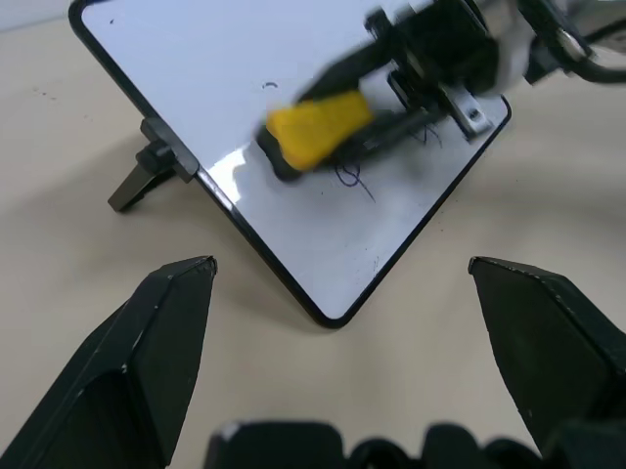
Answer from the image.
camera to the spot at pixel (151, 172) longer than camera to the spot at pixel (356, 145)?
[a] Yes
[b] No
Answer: b
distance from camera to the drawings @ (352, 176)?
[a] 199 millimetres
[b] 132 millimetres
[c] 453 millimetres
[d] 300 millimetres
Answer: a
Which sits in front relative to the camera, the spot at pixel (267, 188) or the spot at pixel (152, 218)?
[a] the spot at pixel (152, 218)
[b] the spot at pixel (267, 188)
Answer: b
